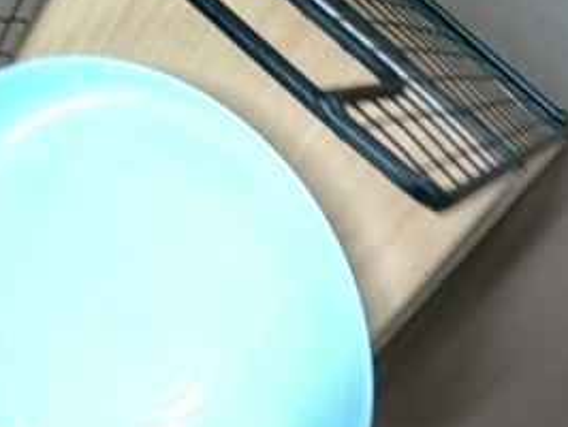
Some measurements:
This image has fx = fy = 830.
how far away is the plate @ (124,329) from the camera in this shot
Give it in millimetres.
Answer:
~287mm.
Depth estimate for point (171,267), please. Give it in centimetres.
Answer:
~27.4cm.
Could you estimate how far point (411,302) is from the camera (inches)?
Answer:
~10.0in.
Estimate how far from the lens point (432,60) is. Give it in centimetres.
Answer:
~26.7cm.
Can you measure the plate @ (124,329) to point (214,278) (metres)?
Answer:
~0.041m.
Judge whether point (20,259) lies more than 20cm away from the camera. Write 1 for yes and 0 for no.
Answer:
1
